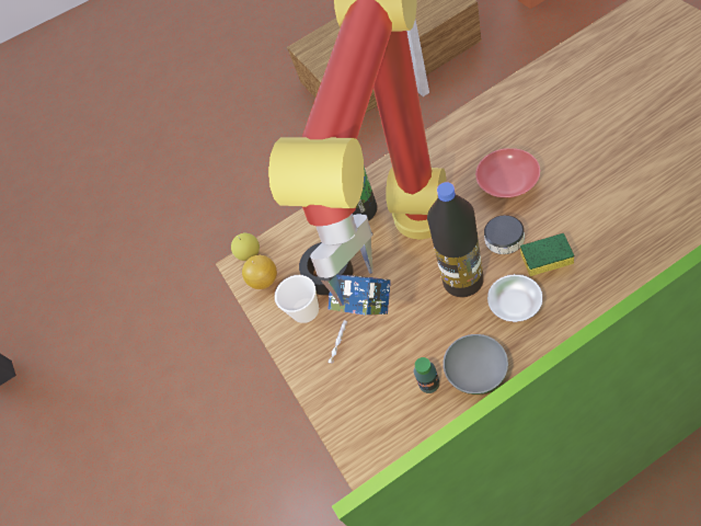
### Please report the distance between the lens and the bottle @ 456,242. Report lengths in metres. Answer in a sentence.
The bottle @ 456,242 sits about 1.23 m away.

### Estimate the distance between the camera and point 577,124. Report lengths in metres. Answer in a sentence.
That's 1.58 m.

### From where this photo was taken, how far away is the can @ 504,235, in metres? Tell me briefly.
Looks like 1.42 m.

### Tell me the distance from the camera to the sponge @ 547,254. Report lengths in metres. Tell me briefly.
Around 1.37 m.

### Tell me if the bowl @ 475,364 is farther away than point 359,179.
yep

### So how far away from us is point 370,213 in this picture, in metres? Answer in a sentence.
It's roughly 1.56 m from the lens.

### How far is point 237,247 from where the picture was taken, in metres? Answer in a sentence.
I'd estimate 1.55 m.

